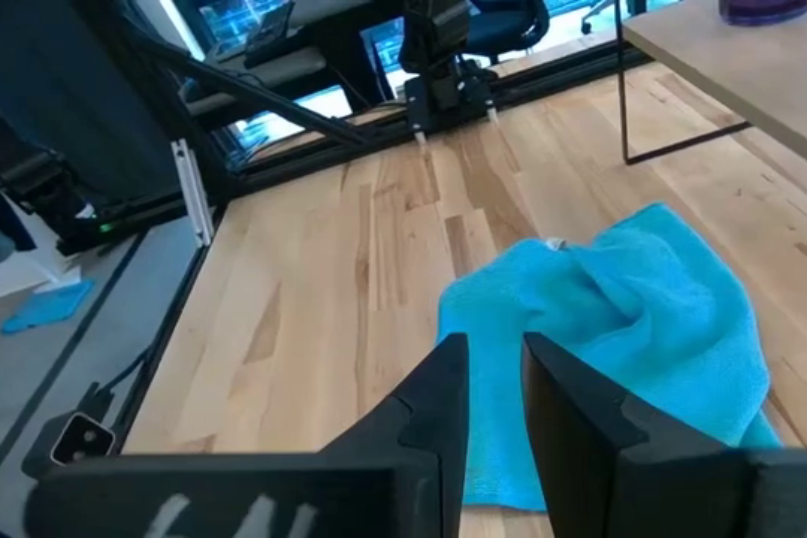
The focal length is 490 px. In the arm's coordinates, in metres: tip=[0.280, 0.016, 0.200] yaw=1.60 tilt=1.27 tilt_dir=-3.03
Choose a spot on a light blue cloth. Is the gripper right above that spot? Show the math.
Light blue cloth: pixel (635, 298)
Spot straight below the gripper: below the image
Gap right in the image ~ 0.069 m
Gap up in the image ~ 0.165 m
Image right, in the arm's axes = (cos(yaw), sin(yaw)) = (cos(1.60), sin(1.60)) = (-0.029, 1.000)
Image up, in the arm's axes = (-sin(yaw), cos(yaw)) = (-1.000, -0.029)
Move = gap right * image right + gap up * image up = 0.069 * (-0.029, 1.000) + 0.165 * (-1.000, -0.029) = (-0.167, 0.064) m
Goal = tip + move = (0.280, 0.016) + (-0.167, 0.064) = (0.113, 0.080) m
Distance to move = sqrt((-0.167)**2 + 0.064**2) = 0.179 m
Lined up (within 0.02 m)? 0.179 >= 0.02, so no
